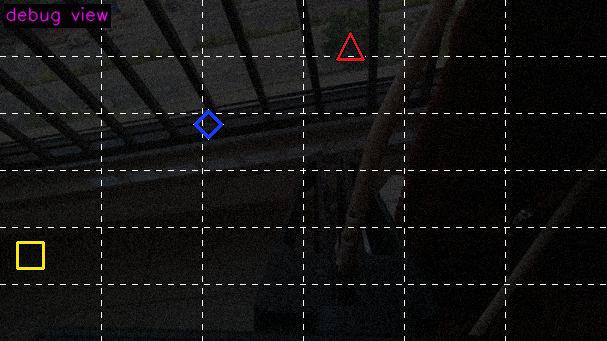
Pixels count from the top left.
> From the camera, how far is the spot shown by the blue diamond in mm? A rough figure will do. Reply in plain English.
Somewhere near 875 millimetres.
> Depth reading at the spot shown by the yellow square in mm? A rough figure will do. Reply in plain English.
It's about 1101 millimetres away.
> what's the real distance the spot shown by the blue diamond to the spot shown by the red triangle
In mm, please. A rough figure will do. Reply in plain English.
Looks like 441 millimetres.
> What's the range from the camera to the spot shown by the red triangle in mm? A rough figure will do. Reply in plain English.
Close to 735 millimetres.
